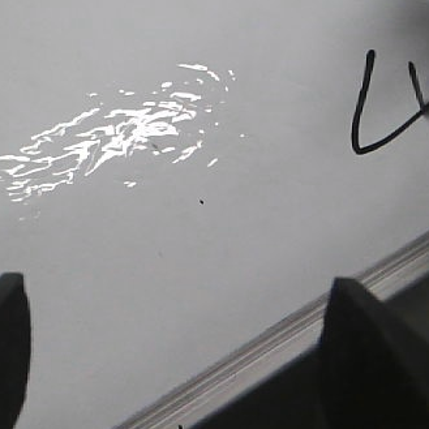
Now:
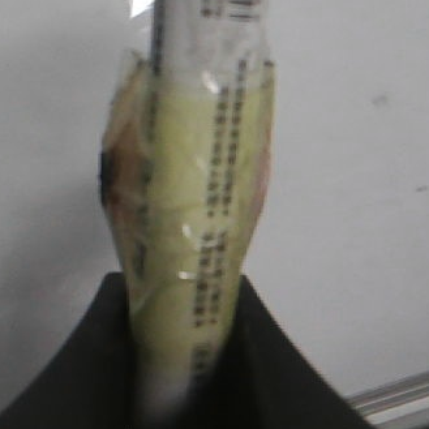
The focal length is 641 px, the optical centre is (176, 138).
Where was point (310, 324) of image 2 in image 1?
[148, 319]
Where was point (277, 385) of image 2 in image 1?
on the gripper
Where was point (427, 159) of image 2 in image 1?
[191, 182]
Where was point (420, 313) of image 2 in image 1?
[227, 293]
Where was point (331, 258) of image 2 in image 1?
[147, 267]
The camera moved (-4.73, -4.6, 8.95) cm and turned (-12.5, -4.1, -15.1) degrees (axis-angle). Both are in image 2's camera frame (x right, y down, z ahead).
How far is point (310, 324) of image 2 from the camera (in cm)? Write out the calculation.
Match in image 1: (148, 319)
Lens distortion: small
Without the rotation = (148, 319) rotated by (12.5, 4.1, 15.1) degrees = (167, 169)
Shift in y = 169 - 324 = -155 px
Pixels from centre = 169 - 138 = 31 px
Depth = (focal length * move down - pixels from centre * move ahead) / shift = (641 * (-4.6) - 31 * 8.95) / (-155) = (-2948.6 - 277.45) / (-155) = -3226.05 / (-155) = 20.8 cm
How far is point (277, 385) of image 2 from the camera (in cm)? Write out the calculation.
Match in image 1: it moves with the camera, so can't triangulate
Depth: about 7.9 cm
